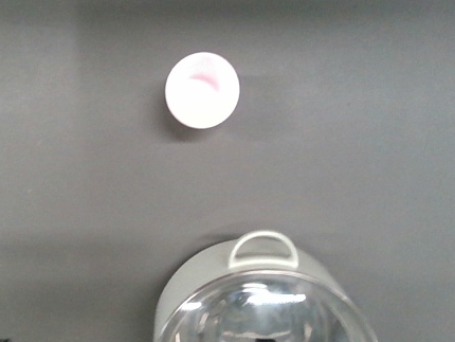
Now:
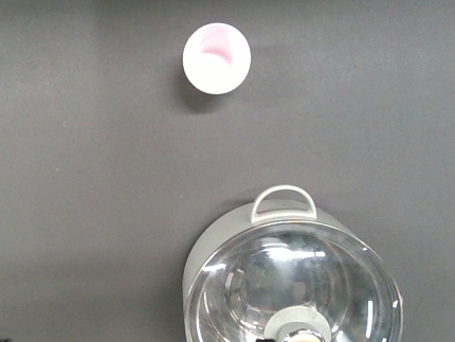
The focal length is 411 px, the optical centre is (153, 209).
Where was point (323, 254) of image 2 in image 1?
[303, 302]
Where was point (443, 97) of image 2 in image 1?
[437, 142]
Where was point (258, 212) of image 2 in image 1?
[237, 256]
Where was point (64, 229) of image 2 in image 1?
[33, 253]
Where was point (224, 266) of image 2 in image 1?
[199, 306]
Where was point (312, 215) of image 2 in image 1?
[294, 264]
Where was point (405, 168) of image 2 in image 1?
[393, 213]
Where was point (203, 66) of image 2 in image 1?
[189, 93]
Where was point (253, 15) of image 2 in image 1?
[245, 42]
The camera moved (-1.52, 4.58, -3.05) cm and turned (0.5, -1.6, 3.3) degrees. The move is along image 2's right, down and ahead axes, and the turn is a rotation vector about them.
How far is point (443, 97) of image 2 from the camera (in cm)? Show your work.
Match in image 1: (437, 142)
Lens distortion: too large to triangulate
Depth ≈ 52.5 cm
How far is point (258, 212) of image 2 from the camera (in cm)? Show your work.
Match in image 1: (237, 256)
Lens distortion: small
Without the rotation = (237, 256) rotated by (-0.5, 1.6, -3.3) degrees = (252, 255)
Parallax in y = 255 - 212 = 43 px
Pixels from centre = 255 - 209 = 46 px
Depth = (focal length · move down - pixels from centre · move ahead) / parallax = (411 · 4.58 - 46 · (-3.05)) / 43 = (1882.38 - (-140.3)) / 43 = 2022.68 / 43 = 47.0 cm
